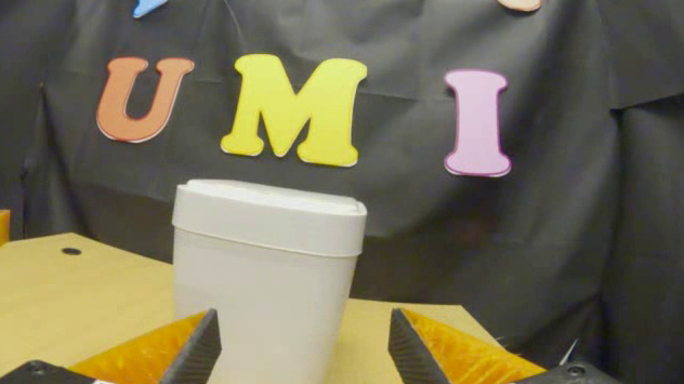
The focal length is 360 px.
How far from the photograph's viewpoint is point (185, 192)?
314mm

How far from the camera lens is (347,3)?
843mm

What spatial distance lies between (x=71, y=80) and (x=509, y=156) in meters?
1.321

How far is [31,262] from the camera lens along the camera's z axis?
21.02 inches

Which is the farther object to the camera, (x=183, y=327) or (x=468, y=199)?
(x=468, y=199)

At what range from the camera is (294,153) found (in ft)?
2.771

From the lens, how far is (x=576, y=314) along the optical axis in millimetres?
750

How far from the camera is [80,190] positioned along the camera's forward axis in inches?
33.40

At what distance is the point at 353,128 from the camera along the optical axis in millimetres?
833

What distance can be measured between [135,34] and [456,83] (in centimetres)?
98.3

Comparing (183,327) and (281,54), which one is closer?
(183,327)

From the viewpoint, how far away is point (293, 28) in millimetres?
847

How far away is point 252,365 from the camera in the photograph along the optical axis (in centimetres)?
33.4

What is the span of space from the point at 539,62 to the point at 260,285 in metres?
0.883

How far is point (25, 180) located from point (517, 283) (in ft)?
5.065

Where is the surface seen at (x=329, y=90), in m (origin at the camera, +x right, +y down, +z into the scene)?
(-0.029, -0.288, 0.833)

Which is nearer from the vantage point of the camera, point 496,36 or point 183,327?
point 183,327

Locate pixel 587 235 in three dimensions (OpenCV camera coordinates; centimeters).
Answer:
(65.3, 14.4, 74.3)

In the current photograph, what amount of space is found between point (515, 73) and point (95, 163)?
121.4 centimetres

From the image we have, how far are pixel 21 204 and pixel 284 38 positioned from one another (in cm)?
108.6

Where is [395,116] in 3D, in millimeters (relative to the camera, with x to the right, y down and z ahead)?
(133, -208, 823)
